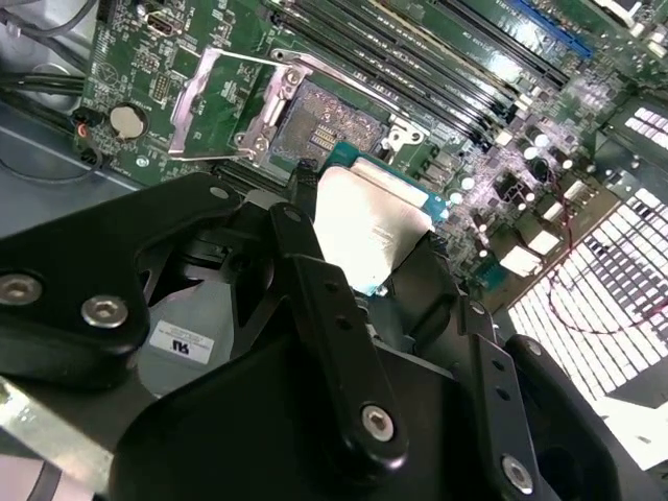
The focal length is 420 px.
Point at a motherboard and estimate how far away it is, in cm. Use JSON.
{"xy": [483, 99], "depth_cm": 24.1}
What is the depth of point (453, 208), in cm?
28.5
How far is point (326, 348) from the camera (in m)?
0.07
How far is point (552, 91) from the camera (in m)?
0.24
